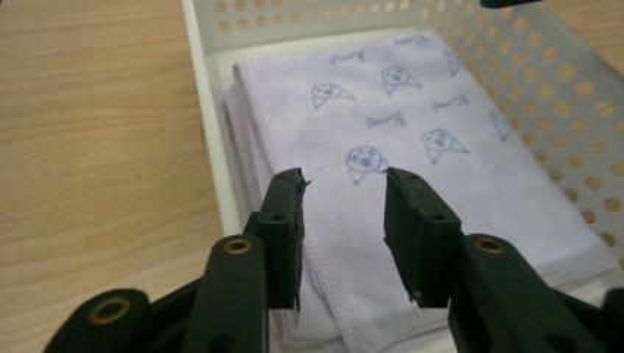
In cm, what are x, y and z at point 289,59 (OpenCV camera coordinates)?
(-1.6, -8.3, 22.5)

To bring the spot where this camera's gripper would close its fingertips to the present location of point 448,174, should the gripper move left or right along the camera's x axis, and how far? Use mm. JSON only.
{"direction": "right", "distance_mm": 74}

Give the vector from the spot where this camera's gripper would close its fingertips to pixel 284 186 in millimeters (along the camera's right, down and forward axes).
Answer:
(-18, -5, -19)

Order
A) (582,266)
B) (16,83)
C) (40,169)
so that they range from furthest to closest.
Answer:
(16,83) → (40,169) → (582,266)

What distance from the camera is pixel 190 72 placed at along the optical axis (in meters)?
0.260

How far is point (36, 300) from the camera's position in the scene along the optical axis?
0.167 meters

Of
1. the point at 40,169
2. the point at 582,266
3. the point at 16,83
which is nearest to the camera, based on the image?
the point at 582,266

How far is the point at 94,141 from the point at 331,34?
0.695 feet

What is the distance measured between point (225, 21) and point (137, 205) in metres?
0.157

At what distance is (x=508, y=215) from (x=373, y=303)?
0.332 ft

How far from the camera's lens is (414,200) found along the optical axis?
83mm

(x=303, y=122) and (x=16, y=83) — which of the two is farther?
(x=16, y=83)

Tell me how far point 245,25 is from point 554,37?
21.6 cm

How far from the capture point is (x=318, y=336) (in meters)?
0.149

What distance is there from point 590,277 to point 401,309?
0.125 m

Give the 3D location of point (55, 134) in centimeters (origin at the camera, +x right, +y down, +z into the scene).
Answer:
(-17.9, -2.9, 22.1)

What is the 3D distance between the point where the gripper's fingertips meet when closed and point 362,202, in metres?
0.066

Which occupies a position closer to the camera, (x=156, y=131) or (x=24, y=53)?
(x=156, y=131)

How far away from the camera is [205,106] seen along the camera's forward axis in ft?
0.443

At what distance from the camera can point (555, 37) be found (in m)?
0.188

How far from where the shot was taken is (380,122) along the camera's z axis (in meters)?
0.207

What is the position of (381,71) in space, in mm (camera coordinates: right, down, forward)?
(50, -76, 228)

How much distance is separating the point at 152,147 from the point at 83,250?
7.6cm

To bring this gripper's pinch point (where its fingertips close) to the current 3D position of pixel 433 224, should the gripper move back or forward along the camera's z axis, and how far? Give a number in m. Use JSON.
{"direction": "back", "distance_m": 0.040}

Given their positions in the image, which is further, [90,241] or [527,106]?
[527,106]

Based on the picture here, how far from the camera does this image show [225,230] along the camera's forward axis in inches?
3.54

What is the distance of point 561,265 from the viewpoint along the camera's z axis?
0.176 m
